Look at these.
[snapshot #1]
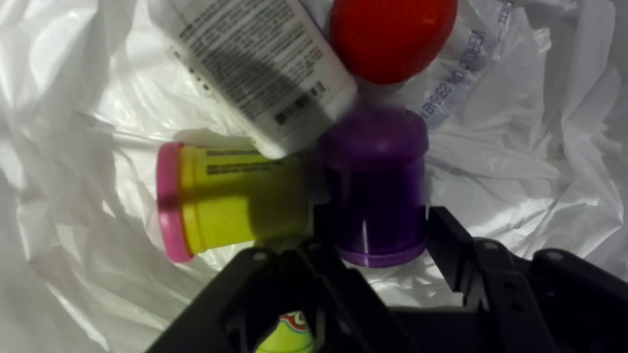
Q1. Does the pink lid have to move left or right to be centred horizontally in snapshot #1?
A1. right

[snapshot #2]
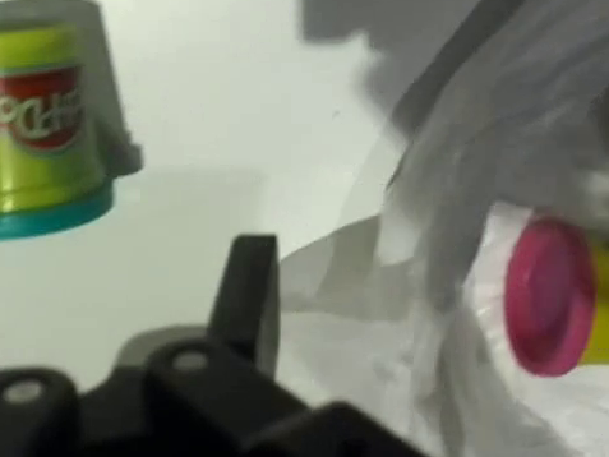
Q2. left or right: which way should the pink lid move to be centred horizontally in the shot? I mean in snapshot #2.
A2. left

